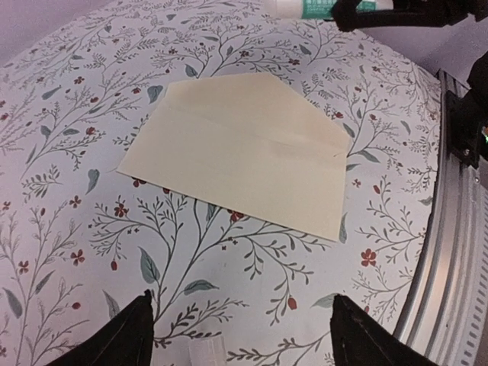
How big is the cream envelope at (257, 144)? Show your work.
Real size ≈ 21.8 cm
Endpoints: (154, 111), (345, 172)
Size in pixels = √((345 − 154)² + (172 − 111)²) = 201 px
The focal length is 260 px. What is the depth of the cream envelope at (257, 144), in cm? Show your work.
Depth = focal length × real size / size in pixels = 260 × 21.8 / 201 = 28.2 cm
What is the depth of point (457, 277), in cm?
20.9
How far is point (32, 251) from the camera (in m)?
0.180
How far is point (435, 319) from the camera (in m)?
0.185
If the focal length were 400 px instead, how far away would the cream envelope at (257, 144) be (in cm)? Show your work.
Depth = focal length × real size / size in pixels = 400 × 21.8 / 201 = 43.4 cm
